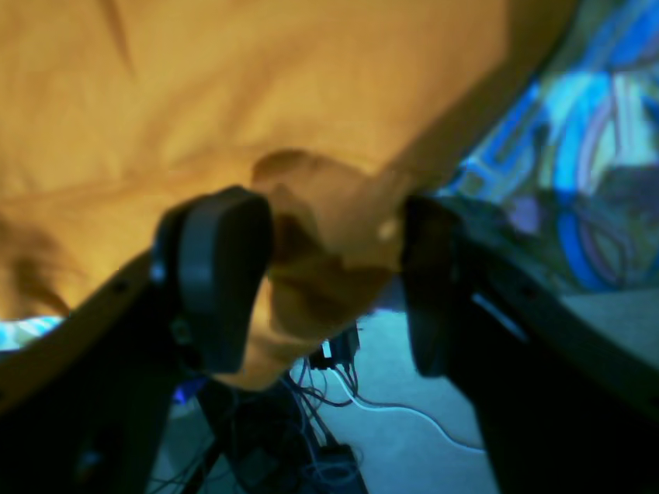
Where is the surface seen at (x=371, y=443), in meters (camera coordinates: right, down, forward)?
(0.098, 0.465, 0.996)

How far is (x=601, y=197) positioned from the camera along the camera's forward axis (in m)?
0.112

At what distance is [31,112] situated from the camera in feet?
0.465

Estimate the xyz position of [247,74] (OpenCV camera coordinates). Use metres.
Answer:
(-0.024, -0.049, 0.121)

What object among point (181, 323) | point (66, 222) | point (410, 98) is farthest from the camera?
point (66, 222)

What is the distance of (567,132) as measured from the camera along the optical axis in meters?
0.109

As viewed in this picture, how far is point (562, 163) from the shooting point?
0.112 m

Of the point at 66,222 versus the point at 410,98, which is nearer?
the point at 410,98

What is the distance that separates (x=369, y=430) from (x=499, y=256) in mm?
996

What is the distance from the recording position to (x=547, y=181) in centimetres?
11.4

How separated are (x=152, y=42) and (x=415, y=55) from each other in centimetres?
7.7

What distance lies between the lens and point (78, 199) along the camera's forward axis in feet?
0.479

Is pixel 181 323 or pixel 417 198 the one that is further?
pixel 417 198

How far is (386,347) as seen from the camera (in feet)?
3.047

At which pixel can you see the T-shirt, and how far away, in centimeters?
(130, 103), 13.2 centimeters

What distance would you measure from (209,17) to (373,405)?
3.150 ft

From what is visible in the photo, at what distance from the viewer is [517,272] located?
84mm

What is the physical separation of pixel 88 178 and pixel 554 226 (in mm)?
147
